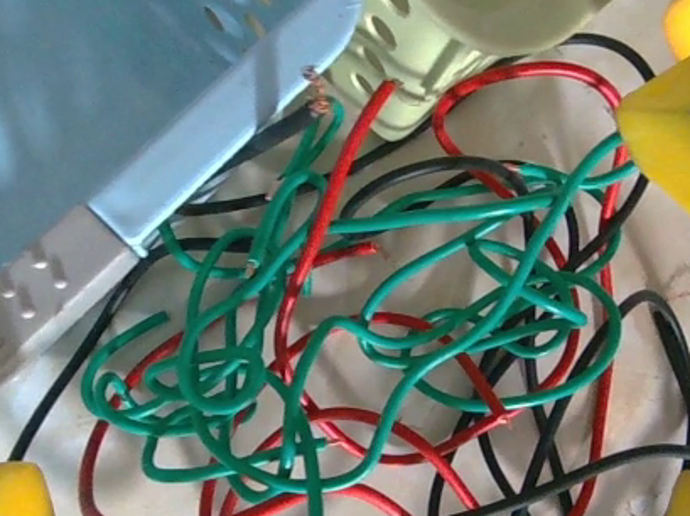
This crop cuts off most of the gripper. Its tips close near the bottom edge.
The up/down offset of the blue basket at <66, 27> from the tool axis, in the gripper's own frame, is 4.9 centimetres up.
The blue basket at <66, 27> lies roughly 16.0 centimetres from the fingertips.
